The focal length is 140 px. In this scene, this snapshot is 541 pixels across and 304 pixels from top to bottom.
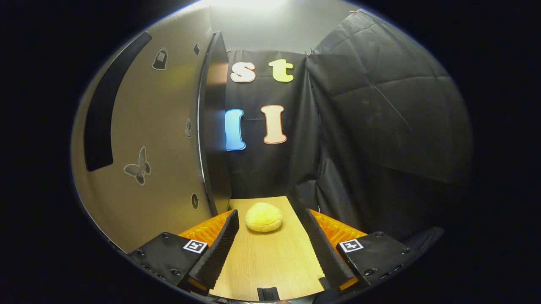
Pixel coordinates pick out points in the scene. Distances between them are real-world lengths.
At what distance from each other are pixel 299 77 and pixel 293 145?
0.745 metres

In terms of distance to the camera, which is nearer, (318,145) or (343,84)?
(343,84)

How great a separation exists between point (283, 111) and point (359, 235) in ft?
3.560

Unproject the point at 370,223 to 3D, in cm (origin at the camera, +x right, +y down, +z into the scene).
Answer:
(56.0, 43.7, 52.2)

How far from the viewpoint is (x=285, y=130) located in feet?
3.502

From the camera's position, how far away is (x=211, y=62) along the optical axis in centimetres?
32.7

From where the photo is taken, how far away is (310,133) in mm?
1090

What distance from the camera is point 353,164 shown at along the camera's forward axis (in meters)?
0.703

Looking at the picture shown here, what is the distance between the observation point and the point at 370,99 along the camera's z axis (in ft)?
1.559

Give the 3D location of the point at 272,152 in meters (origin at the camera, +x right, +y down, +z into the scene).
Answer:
(0.008, -0.024, 1.051)

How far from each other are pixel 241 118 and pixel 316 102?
2.164ft

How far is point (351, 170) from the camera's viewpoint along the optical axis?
724 millimetres

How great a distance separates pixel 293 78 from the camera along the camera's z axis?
1048 mm

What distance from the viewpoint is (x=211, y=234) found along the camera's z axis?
3.28 inches

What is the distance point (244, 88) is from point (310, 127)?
651 mm

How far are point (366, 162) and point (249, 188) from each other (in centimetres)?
84.0

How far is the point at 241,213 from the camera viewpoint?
0.642 meters

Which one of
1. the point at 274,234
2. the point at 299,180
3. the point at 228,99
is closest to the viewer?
the point at 274,234

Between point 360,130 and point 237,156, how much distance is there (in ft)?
2.705

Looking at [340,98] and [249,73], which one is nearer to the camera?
[340,98]

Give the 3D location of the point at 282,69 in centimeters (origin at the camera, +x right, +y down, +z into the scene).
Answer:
(10.3, -89.3, 101.4)

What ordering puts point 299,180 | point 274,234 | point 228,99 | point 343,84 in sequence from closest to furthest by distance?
point 274,234
point 343,84
point 228,99
point 299,180

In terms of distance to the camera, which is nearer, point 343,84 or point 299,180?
point 343,84
